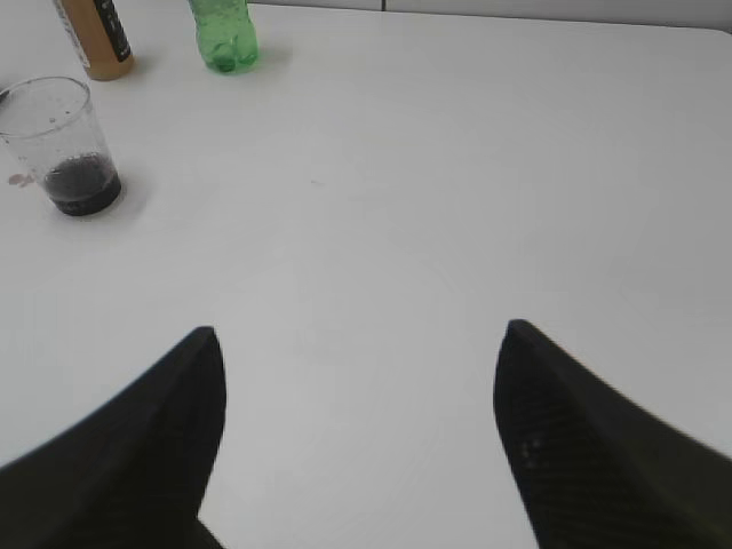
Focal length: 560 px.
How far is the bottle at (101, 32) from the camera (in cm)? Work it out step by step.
Actual size ≈ 4.9 cm
Edges: (73, 44), (121, 25)
Size in the image = √((121 − 73)² + (44 − 25)²) = 52 px
Depth = focal length × actual size ÷ size in the image = 560 × 4.9 ÷ 52 = 52.8 cm
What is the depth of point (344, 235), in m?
0.440
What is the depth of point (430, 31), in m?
0.621
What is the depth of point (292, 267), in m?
0.420
